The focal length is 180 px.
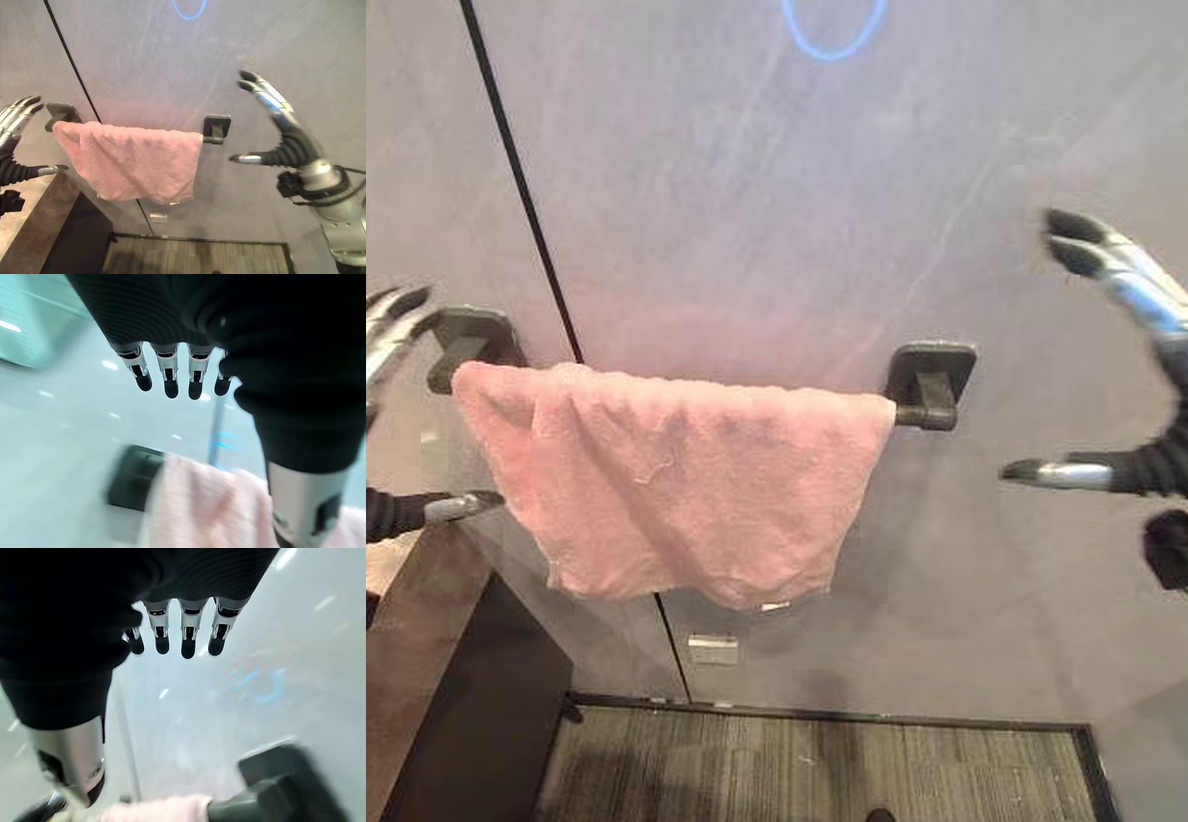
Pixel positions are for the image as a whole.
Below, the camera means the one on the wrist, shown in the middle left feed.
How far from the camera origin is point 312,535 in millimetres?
83

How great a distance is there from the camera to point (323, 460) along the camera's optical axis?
65 mm

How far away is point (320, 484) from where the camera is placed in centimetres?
7.2

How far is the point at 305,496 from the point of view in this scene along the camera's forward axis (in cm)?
7.8

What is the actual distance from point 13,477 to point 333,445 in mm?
252

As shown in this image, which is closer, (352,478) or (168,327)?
(168,327)

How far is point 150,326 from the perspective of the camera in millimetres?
84

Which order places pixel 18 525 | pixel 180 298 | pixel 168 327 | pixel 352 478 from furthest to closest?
1. pixel 352 478
2. pixel 18 525
3. pixel 168 327
4. pixel 180 298

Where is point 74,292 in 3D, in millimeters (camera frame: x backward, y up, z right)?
(-296, 214, -187)

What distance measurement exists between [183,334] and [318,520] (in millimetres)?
108

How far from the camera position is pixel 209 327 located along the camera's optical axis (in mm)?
64

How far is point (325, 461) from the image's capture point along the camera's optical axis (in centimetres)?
6.5

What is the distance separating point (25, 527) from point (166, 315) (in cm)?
21.7

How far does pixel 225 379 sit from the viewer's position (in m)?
0.159

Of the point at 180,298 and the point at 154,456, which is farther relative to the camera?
the point at 154,456

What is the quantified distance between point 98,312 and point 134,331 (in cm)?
1.7

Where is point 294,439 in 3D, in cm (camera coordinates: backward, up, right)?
(-6.4, -0.7, 3.8)

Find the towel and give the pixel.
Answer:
(205, 508)
